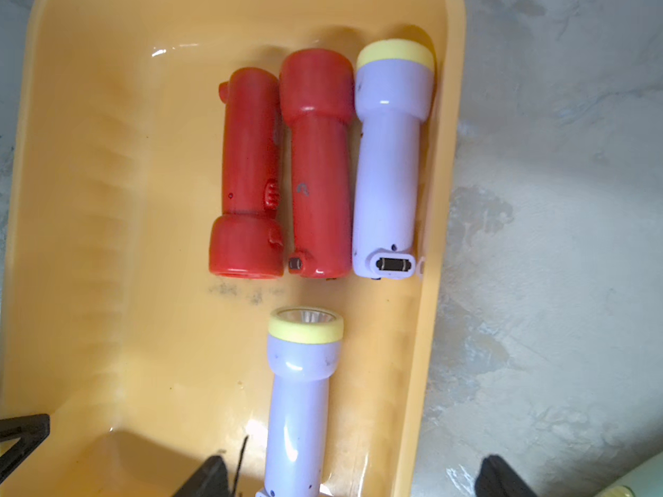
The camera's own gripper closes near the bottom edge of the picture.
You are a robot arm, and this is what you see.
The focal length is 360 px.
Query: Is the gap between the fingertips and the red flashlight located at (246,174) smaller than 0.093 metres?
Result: No.
